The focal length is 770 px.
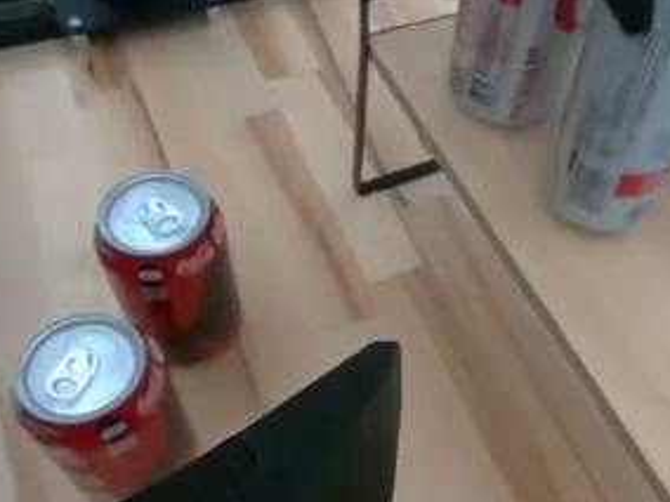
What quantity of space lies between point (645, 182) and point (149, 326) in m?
0.282

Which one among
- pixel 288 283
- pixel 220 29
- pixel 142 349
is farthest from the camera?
pixel 220 29

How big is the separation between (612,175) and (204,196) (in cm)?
21.1

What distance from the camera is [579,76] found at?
32.9 cm

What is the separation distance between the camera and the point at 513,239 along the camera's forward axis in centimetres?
38.1

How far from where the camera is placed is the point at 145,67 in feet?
2.135

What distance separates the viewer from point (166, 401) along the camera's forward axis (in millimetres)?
395

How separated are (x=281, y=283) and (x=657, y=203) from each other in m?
0.257

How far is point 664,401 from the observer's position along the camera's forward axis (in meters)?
0.331

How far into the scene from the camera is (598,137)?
0.334 m

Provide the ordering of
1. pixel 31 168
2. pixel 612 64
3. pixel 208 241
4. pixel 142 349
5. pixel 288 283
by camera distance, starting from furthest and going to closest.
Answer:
pixel 31 168 → pixel 288 283 → pixel 208 241 → pixel 142 349 → pixel 612 64

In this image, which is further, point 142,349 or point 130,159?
point 130,159

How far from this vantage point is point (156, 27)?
2.219ft

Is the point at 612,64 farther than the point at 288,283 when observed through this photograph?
No

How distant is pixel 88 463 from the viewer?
0.385m

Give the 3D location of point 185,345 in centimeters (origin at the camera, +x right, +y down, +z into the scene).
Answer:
(-8.4, 5.5, 47.5)

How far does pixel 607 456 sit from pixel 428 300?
157 mm

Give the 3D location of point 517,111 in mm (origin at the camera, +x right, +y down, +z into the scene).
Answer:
(99, -76, 408)

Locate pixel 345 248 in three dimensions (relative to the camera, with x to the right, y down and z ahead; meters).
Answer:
(0.010, -0.002, 0.554)

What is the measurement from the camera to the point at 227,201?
576mm

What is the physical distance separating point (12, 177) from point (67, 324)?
0.242 meters

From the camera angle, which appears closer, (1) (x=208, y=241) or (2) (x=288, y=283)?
(1) (x=208, y=241)

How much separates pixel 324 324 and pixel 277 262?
58mm
